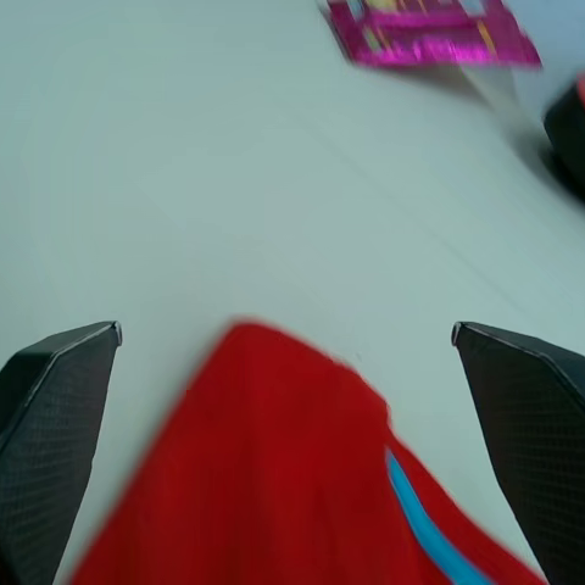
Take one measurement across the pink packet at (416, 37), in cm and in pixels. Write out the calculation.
Actual span ≈ 22.1 cm
Opposite edges: (337, 33), (531, 44)
Span in the image = √((531 − 337)² + (44 − 33)²) = 194 px
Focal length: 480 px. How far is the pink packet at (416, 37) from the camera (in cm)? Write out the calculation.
Distance = focal length × actual span / span in the image = 480 × 22.1 / 194 = 54.7 cm
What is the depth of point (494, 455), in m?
0.09
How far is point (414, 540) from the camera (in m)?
0.14
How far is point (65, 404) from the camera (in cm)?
7.4
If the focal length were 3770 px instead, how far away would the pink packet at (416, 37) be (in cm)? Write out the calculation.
Distance = focal length × actual span / span in the image = 3770 × 22.1 / 194 = 429.5 cm
